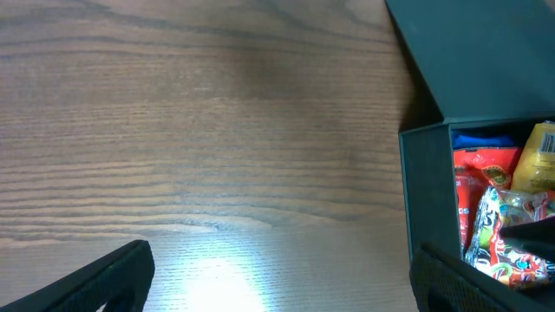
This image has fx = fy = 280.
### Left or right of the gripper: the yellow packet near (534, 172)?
right

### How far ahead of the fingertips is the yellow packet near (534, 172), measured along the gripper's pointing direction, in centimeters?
16.9 cm

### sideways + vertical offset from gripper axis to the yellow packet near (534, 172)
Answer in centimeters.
right 25.0 cm and down 6.2 cm

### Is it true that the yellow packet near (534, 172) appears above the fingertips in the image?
yes

